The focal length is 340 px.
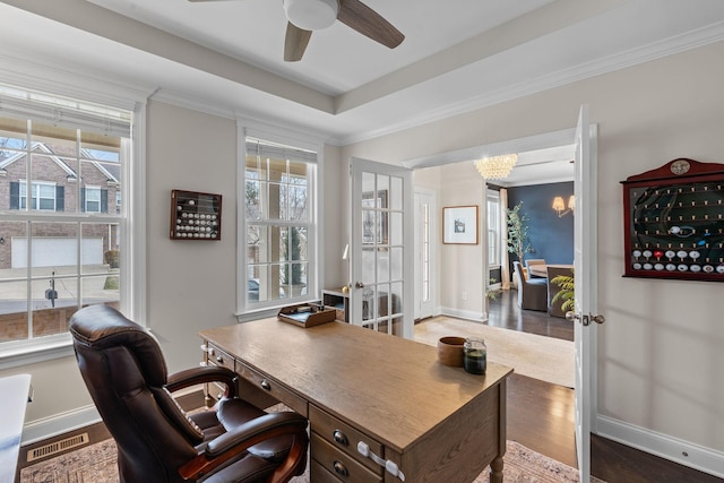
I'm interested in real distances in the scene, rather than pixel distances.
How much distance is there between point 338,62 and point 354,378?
238cm

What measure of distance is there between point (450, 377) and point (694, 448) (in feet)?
5.97

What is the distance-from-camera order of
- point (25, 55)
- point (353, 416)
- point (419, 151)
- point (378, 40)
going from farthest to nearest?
point (419, 151) → point (25, 55) → point (378, 40) → point (353, 416)

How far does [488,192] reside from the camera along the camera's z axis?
7898 mm

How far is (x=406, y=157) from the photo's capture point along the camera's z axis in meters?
3.52

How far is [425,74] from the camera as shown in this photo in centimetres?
259

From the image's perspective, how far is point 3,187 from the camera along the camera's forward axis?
2.19m

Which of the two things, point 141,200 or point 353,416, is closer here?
point 353,416

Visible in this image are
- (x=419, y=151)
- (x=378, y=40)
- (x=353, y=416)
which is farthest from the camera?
(x=419, y=151)

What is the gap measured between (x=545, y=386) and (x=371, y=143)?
3.04 meters

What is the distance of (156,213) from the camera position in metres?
2.75

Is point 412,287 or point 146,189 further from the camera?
point 412,287

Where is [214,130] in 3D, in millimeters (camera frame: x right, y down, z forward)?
(-1347, -1011, 3059)

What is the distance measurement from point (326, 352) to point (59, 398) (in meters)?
2.12

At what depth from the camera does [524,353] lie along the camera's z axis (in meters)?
3.89

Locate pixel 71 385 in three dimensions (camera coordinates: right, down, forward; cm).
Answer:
(-208, 103, 240)

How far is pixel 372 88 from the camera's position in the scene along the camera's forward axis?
9.81 feet

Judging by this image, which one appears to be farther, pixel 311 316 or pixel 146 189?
pixel 146 189

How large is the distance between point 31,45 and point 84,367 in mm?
2287

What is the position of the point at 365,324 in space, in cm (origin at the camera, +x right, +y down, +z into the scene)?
(4, 82, 333)

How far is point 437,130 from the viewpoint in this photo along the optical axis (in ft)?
10.7

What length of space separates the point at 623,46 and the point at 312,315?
2605mm

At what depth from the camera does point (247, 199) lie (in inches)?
133
